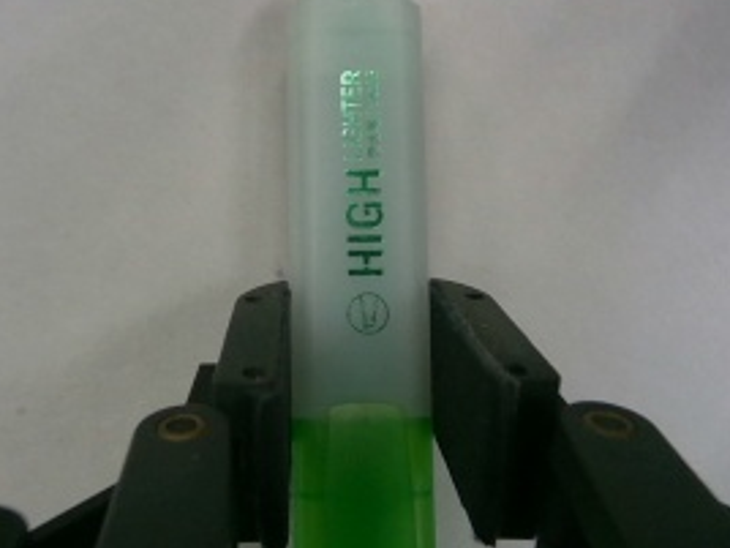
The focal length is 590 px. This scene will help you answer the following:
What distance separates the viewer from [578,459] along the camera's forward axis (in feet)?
0.209

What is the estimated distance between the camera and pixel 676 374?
0.435 ft

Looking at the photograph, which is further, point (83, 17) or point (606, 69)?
point (606, 69)

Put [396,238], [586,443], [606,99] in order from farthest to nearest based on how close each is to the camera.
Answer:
[606,99], [396,238], [586,443]

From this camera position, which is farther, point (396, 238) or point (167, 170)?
point (167, 170)

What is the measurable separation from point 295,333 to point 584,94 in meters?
0.093

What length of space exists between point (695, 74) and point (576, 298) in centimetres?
6.3

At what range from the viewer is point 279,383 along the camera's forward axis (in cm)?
7.0

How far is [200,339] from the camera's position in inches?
4.51

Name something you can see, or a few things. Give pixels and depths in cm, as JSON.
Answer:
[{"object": "highlighter", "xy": [360, 276], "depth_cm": 8.7}]

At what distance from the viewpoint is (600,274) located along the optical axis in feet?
0.437

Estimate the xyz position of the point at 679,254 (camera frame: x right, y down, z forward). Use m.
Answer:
(0.069, -0.004, 0.138)

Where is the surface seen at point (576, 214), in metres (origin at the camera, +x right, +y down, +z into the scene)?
(0.046, -0.013, 0.134)

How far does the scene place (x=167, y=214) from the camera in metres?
0.117

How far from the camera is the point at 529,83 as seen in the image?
5.42 inches

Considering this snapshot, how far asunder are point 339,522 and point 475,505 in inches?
0.74

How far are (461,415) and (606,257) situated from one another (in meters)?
0.069

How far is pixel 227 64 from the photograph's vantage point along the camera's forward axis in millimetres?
125
